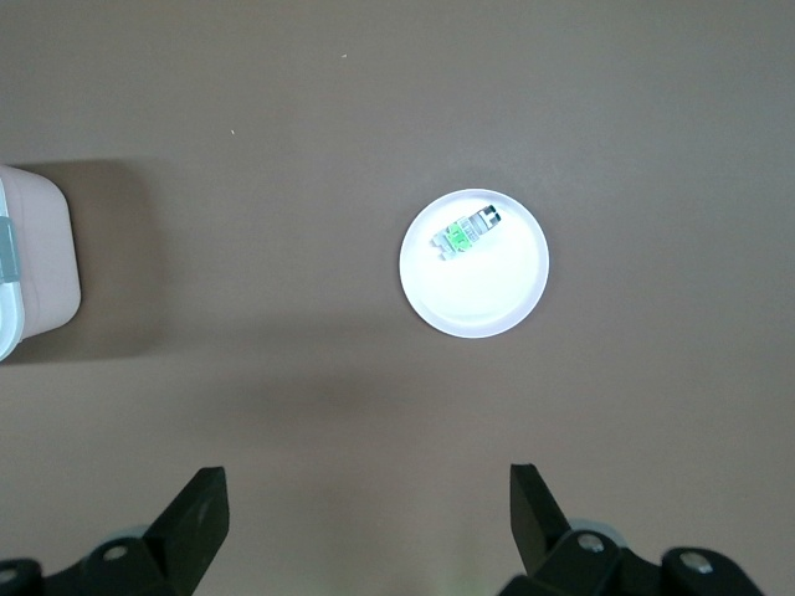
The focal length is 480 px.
Input: Which way should the end effector shift to line up with the green-and-white component seen at (460, 236), left or right?
(A) right
(B) left
Output: A
Input: Going 90 cm along the direction the fingers point: short of the green-and-white component seen at (460, 236) still?
(A) No
(B) Yes
Output: A
